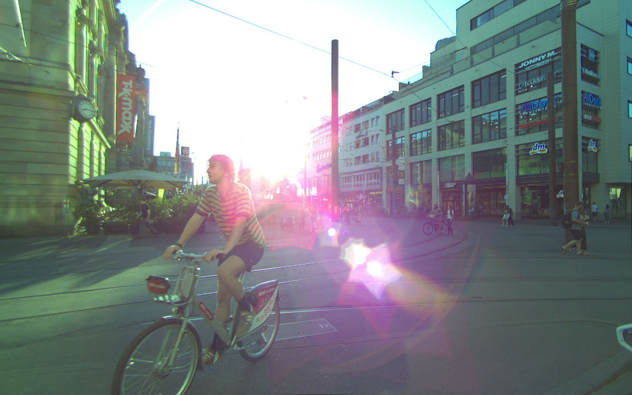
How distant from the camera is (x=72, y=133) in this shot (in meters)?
15.8

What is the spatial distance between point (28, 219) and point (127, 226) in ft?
12.1

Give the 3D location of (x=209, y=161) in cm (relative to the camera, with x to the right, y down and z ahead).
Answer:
(-94, -32, 281)

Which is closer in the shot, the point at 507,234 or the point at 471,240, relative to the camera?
the point at 471,240

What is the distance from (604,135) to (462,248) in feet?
114

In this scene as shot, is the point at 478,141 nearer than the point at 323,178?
Yes

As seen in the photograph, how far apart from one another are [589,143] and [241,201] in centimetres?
4126

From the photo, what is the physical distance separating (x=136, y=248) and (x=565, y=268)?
489 inches

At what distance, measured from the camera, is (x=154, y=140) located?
51.2 metres

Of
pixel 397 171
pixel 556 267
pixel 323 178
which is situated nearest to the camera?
pixel 556 267

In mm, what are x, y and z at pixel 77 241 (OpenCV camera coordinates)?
(-8937, 1482, 11999)

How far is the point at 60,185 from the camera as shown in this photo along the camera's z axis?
1452 centimetres

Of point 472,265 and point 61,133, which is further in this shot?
point 61,133

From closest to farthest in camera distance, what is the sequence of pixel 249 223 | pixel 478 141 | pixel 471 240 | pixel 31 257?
pixel 249 223
pixel 31 257
pixel 471 240
pixel 478 141

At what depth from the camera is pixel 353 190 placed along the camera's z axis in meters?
65.1

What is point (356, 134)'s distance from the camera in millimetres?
63704

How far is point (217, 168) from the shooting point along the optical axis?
9.12 feet

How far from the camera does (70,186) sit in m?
15.5

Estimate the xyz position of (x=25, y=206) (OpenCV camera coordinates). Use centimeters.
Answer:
(-1243, 27, 1375)

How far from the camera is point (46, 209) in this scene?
46.2 ft

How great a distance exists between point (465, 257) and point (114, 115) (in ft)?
105

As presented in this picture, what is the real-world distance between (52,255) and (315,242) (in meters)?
8.35

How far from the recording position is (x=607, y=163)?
109 feet
